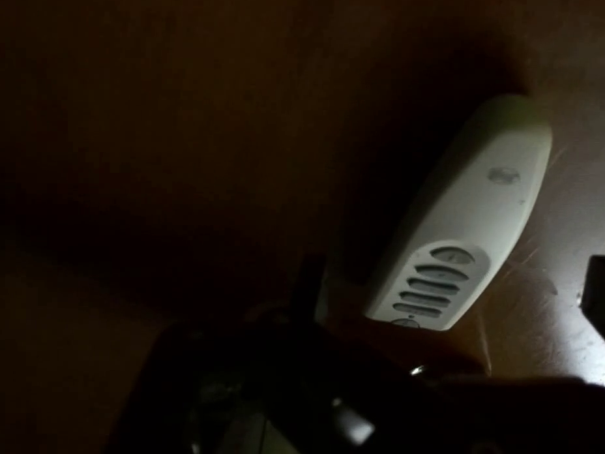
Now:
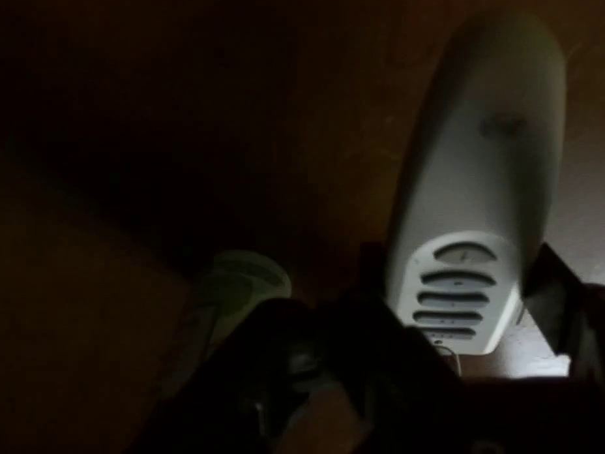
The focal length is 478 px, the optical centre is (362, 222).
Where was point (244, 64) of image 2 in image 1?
[257, 188]
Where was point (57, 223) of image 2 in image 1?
[119, 317]
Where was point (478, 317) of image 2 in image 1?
moved
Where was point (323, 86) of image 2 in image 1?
[330, 196]
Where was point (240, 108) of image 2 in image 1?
[260, 219]
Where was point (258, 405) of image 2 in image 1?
on the gripper
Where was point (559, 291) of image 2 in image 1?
on the gripper
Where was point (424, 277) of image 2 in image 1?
moved
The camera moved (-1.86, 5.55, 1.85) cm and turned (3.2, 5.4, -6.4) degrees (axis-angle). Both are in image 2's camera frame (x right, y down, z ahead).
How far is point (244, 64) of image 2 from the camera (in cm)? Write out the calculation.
Same point in image 1: (257, 188)
Lens distortion: small
With the camera's turn undone = (257, 188) rotated by (-3.2, -5.4, 6.4) degrees = (212, 200)
Shift in y = 200 − 64 = 136 px
Pixels from centre = 200 − 222 = -22 px
Depth = (focal length × move down − pixels from centre × move ahead) ÷ shift = (478 × 5.55 − (-22) × 1.85) ÷ 136 = (2652.9 − (-40.7)) ÷ 136 = 2693.6 ÷ 136 = 19.8 cm
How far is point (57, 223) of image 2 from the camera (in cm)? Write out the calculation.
Same point in image 1: (119, 317)
Lens distortion: small
With the camera's turn undone = (119, 317) rotated by (-3.2, -5.4, 6.4) degrees = (45, 319)
Shift in y = 319 − 223 = 96 px
Pixels from centre = 319 − 222 = 97 px
Depth = (focal length × move down − pixels from centre × move ahead) ÷ shift = (478 × 5.55 − 97 × 1.85) ÷ 96 = (2652.9 − 179.45) ÷ 96 = 2473.45 ÷ 96 = 25.8 cm
